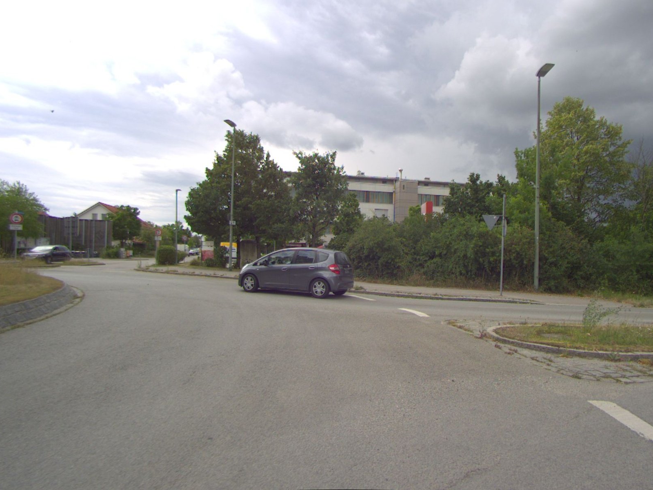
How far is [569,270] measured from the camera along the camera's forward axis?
618 inches

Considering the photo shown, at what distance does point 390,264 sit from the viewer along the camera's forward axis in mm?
17345

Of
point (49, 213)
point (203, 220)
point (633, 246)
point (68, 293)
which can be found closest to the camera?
point (68, 293)

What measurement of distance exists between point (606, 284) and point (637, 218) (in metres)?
3.26

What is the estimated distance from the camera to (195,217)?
27.3 meters

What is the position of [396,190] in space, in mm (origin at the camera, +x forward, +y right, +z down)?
(70612, 12337, -9294)

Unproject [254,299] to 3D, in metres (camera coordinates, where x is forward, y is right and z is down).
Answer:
(9.77, -1.72, 1.25)

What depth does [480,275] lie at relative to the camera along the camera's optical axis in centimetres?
1604

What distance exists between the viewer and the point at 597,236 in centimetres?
1719

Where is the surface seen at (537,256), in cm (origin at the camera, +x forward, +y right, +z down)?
(1570, 847, 44)

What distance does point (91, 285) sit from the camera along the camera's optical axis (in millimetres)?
10863

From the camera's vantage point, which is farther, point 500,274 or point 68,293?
point 500,274

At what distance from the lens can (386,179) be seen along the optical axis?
73.7m

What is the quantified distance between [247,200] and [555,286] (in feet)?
53.5

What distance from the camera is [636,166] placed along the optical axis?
15.8m

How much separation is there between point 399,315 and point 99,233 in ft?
205

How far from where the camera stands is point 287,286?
13.3 meters

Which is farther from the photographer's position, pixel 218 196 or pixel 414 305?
pixel 218 196

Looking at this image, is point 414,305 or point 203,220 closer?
point 414,305

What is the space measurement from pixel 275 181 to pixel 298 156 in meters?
4.17

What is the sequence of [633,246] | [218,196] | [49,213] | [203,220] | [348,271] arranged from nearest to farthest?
1. [348,271]
2. [633,246]
3. [218,196]
4. [203,220]
5. [49,213]

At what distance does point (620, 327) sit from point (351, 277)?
6.98m

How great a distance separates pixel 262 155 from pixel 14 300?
19283mm
